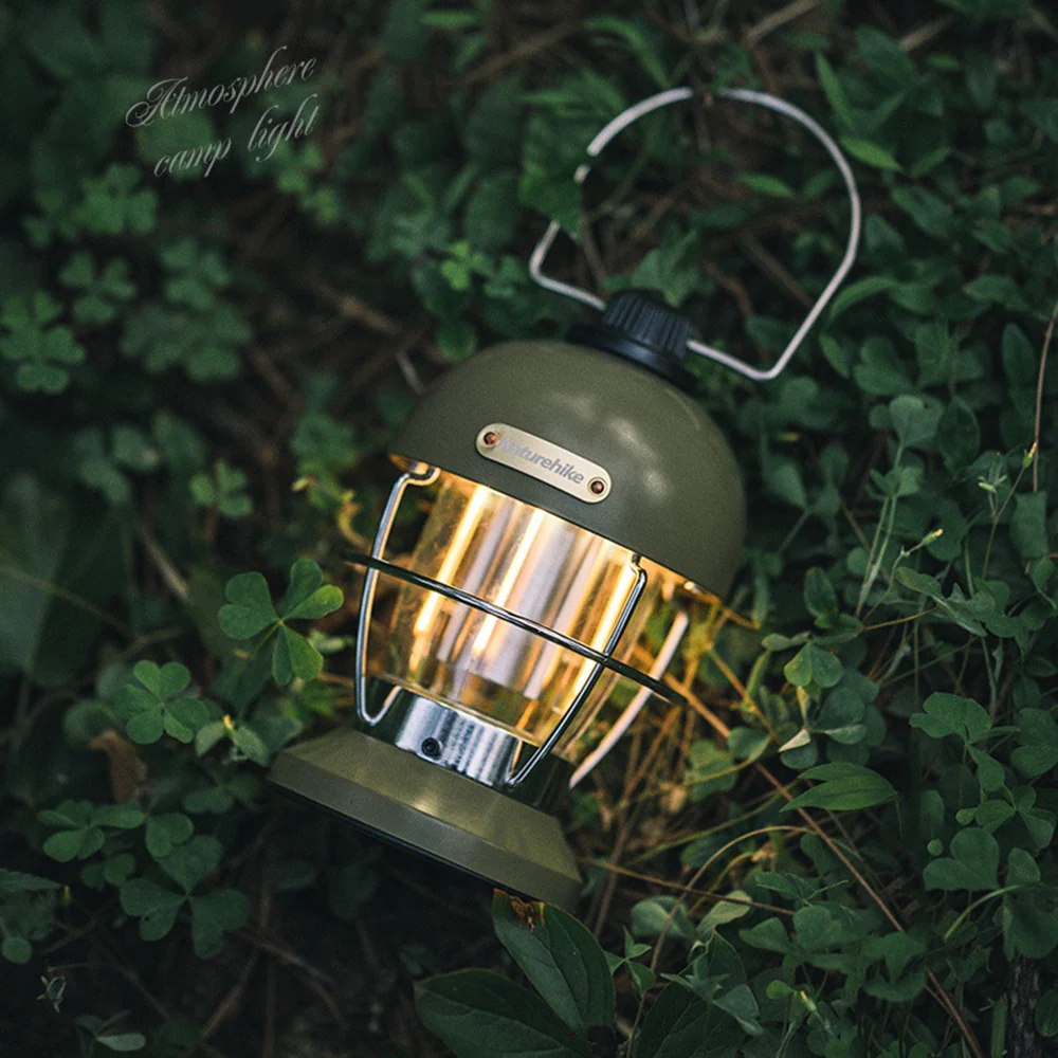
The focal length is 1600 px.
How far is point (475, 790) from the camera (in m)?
0.452
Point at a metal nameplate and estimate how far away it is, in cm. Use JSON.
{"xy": [544, 461], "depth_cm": 44.2}
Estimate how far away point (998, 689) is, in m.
0.473
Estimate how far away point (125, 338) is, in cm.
57.6
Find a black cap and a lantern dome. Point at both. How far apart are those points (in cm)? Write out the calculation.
Black cap: at (641, 334), depth ≈ 47.6 cm
Lantern dome: at (591, 445), depth ≈ 44.4 cm
Offset across the image ≈ 3.8 cm
Depth offset = 47.6 − 44.4 = 3.2 cm
Distance = √(offset across the image² + depth offset²) = √(3.8² + 3.2²) = 5.0 cm
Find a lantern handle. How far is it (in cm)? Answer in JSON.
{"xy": [739, 97], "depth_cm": 53.1}
